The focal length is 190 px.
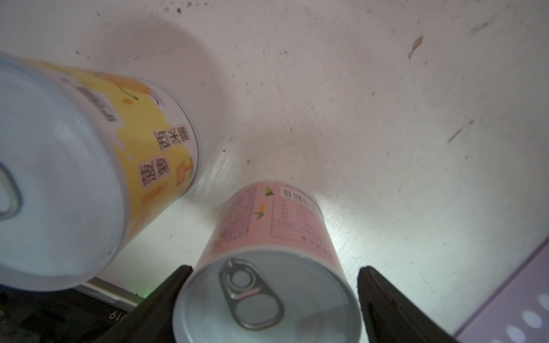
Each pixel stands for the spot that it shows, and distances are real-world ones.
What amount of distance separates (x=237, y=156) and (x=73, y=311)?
16.8 cm

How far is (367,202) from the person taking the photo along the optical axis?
129 millimetres

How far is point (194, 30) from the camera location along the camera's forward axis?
101mm

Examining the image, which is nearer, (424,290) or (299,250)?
(299,250)

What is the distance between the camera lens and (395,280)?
14.7 centimetres

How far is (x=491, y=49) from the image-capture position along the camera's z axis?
10.4 centimetres

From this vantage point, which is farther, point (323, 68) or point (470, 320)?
point (470, 320)

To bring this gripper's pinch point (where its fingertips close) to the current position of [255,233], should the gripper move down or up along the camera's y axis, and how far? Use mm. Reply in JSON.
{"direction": "up", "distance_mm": 27}

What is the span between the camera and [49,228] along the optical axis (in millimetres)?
64

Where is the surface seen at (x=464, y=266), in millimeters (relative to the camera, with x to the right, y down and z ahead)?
(141, 68, 143)

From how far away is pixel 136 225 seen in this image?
0.229ft

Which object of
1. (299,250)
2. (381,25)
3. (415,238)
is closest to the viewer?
(299,250)

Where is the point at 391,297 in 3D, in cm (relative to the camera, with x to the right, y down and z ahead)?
(4.4, 4.5, 7.2)

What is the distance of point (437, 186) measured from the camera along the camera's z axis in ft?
0.412

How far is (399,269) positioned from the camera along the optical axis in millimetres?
144

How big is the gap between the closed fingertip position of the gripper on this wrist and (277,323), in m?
0.020

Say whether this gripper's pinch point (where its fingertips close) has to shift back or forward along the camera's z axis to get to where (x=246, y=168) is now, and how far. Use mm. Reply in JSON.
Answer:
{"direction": "forward", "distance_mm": 27}

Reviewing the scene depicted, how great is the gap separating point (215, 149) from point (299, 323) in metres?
0.093

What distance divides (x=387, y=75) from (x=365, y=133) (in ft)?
0.103

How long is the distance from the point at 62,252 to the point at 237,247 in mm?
60

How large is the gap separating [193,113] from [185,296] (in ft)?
0.284

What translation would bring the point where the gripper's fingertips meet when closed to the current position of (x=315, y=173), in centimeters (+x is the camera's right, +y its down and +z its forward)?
(2.6, -4.7, 2.8)

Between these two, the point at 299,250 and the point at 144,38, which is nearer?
the point at 299,250

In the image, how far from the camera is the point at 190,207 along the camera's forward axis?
12.9cm

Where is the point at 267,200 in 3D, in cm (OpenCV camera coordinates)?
(-0.4, 1.6, 10.1)

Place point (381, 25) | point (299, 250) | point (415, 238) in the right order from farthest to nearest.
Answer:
1. point (415, 238)
2. point (381, 25)
3. point (299, 250)

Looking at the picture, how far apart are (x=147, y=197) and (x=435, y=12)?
0.522ft
